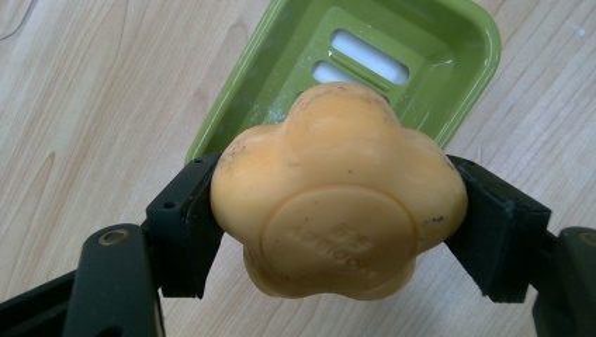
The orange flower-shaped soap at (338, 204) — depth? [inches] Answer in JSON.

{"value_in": 2.3}

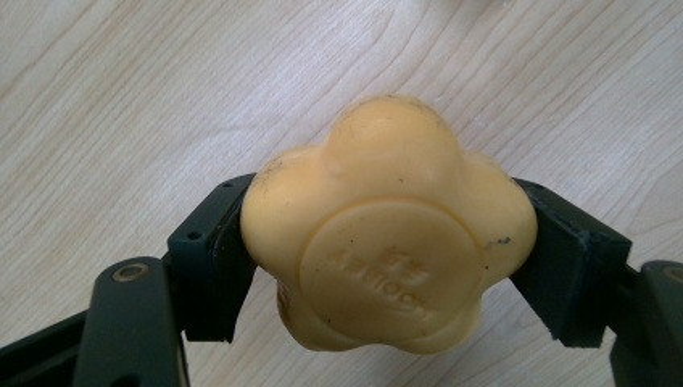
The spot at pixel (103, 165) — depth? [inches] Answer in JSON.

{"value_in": 5.7}

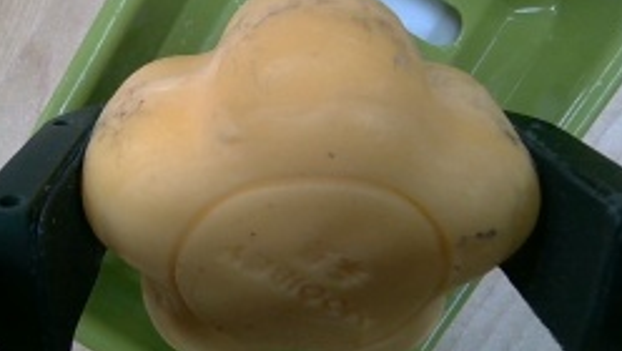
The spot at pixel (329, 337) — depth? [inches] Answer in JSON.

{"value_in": 3.0}

